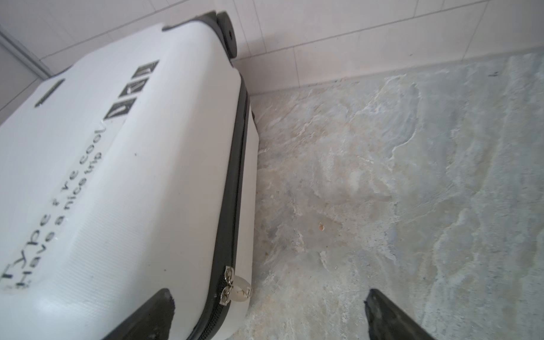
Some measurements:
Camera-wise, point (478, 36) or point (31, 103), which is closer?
point (31, 103)
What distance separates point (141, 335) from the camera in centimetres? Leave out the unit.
6.3
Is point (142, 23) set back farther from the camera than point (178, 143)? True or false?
True.
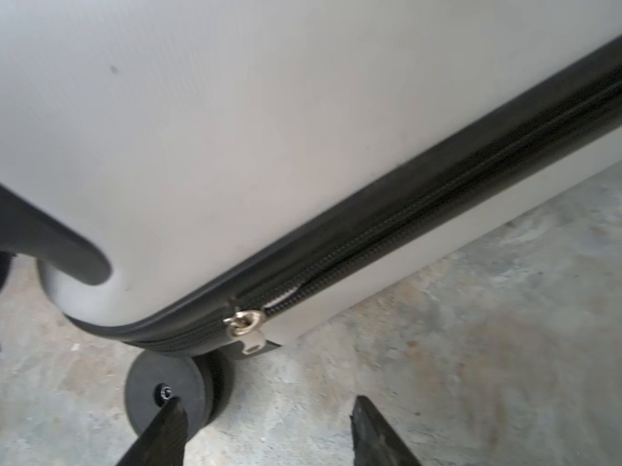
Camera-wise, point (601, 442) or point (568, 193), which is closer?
point (601, 442)
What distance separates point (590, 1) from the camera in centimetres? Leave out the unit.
8.4
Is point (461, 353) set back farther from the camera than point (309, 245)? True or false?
True.
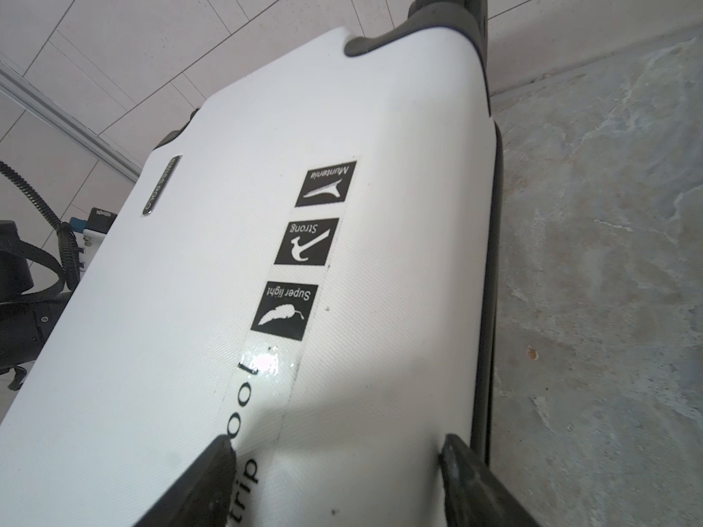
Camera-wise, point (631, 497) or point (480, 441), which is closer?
point (480, 441)
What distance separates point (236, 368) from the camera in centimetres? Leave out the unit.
10.8
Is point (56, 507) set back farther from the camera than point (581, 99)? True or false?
False.
